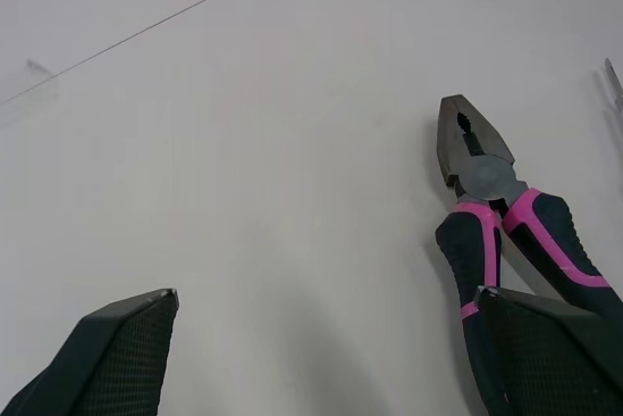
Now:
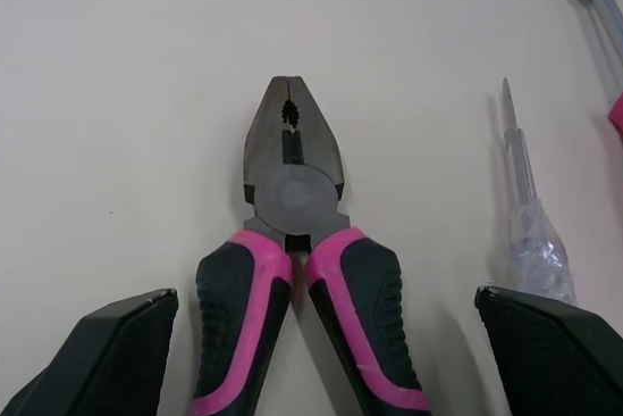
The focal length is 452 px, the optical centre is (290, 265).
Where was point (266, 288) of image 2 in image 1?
[491, 234]
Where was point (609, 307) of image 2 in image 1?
out of view
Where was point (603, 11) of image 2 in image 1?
out of view
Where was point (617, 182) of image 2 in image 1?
out of view
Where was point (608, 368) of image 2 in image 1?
on the gripper
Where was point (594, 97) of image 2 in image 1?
out of view
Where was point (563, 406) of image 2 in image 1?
on the gripper
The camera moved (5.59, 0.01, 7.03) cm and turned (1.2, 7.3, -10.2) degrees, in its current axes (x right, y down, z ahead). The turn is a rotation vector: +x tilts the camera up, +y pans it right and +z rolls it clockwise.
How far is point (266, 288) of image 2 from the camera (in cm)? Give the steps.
In image 1: (491, 234)
Lens distortion: small
With the camera's turn undone = (491, 234) rotated by (-1.2, -7.3, 10.2) degrees = (427, 274)
Disparity in x = 427 − 266 = 161 px
Pixels from centre = 427 − 290 = 137 px
Depth = (focal length × move right − pixels from centre × move ahead) ÷ disparity = (452 × 5.59 − 137 × 7.03) ÷ 161 = (2526.68 − 963.11) ÷ 161 = 1563.57 ÷ 161 = 9.7 cm
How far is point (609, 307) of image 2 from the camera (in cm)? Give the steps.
In image 1: out of view, so can't triangulate
Estimated depth ≈ 12.0 cm
